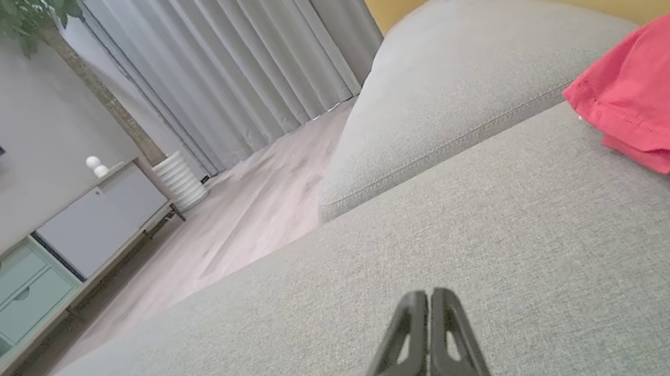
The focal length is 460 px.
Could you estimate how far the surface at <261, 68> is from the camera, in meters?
approx. 3.88 m
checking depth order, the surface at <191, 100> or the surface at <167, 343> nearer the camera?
the surface at <167, 343>
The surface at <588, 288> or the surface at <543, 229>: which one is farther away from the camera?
the surface at <543, 229>
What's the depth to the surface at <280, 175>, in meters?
approx. 2.78 m
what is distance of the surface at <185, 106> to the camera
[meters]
approx. 4.09 m
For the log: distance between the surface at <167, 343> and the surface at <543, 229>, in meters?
approx. 0.35 m
